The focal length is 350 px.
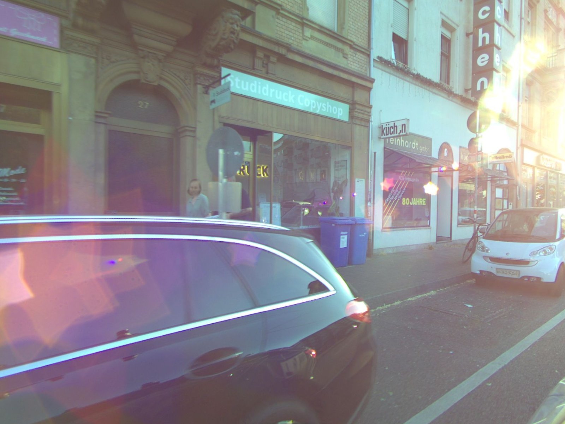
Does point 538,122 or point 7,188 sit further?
point 538,122

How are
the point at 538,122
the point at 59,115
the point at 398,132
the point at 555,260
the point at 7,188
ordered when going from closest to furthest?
1. the point at 59,115
2. the point at 7,188
3. the point at 555,260
4. the point at 398,132
5. the point at 538,122

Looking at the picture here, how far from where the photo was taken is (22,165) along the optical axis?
5.42m

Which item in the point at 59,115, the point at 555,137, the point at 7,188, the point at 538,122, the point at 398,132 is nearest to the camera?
the point at 59,115

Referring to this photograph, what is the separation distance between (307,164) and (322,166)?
728 mm

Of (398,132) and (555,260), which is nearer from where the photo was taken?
(555,260)

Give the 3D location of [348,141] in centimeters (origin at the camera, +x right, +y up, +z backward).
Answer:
(165, 169, -867)

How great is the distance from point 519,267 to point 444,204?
22.3ft

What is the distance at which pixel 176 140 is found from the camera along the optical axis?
635 centimetres

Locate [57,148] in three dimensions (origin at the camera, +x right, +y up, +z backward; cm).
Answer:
(-312, 84, -493)

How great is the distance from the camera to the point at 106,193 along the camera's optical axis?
5718mm

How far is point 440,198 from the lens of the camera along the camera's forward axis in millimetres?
12922

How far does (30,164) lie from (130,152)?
4.58ft

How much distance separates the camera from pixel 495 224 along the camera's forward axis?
7.41 meters

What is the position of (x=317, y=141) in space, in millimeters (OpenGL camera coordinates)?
(896, 1731, -8913)

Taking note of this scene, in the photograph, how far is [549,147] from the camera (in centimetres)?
1903

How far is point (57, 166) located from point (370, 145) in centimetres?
704

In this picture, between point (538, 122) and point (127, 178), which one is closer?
point (127, 178)

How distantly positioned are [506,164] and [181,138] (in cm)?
1572

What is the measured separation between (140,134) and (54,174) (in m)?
1.49

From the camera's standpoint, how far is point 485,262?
268 inches

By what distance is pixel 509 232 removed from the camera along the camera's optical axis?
8.01 m

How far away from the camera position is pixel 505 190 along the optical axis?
1607cm
